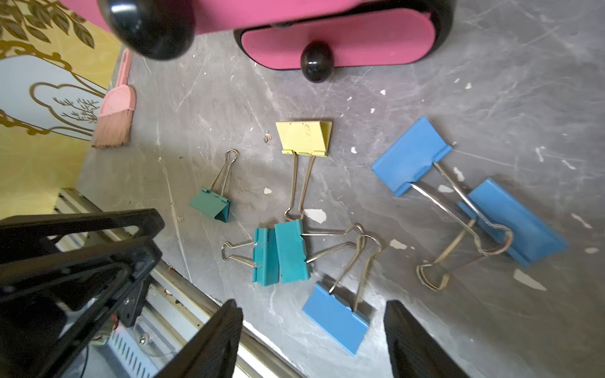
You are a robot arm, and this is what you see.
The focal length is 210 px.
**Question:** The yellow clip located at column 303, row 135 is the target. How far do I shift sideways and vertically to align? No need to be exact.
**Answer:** 1 cm left and 4 cm up.

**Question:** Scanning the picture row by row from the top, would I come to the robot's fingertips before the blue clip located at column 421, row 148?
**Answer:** No.

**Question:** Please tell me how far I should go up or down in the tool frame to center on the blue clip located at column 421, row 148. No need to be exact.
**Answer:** 4 cm up.

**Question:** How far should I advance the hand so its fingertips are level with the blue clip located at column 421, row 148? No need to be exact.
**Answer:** Around 10 cm.

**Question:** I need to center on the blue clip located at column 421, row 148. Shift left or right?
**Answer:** Right.

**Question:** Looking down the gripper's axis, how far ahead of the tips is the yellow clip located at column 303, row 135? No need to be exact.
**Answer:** Around 14 cm.

